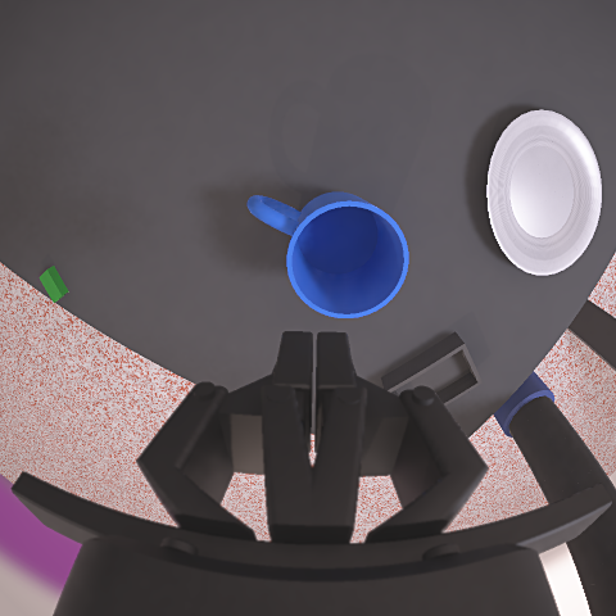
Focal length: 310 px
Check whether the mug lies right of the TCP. yes
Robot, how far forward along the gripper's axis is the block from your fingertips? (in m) 0.162 m
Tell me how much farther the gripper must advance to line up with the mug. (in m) 0.178 m
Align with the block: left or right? left
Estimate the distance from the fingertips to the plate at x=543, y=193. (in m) 0.292 m
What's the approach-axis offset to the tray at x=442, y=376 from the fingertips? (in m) 0.183 m
